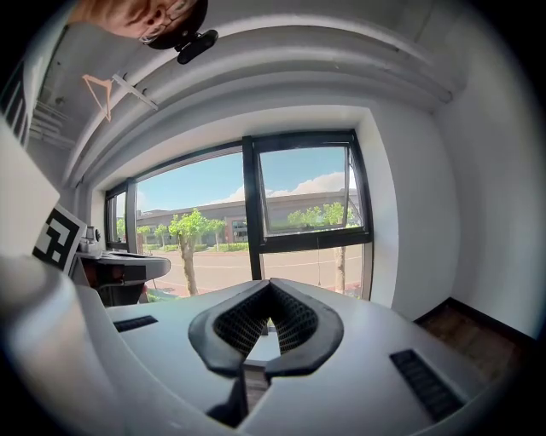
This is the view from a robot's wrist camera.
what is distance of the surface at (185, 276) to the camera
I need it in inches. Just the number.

43.6

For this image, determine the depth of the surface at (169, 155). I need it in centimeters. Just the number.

96.8

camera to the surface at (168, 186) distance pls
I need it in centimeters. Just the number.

114.1

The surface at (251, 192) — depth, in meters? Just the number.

0.933

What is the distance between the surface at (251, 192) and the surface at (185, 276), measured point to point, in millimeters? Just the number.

1096

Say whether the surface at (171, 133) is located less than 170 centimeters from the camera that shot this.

Yep.

